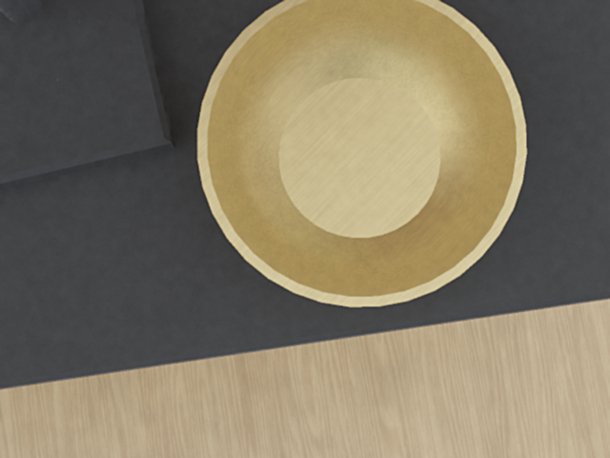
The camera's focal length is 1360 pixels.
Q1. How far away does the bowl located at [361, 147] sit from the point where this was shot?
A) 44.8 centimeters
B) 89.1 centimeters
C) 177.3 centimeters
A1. A

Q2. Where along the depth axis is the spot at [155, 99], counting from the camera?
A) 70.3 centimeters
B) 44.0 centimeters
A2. B

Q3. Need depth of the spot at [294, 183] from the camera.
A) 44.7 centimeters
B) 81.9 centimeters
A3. A

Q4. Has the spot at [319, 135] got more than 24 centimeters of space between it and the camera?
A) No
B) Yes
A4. B

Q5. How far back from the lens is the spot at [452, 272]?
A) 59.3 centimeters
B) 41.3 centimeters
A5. B

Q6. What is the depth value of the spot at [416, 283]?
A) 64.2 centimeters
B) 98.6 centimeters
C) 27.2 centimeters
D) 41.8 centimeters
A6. D

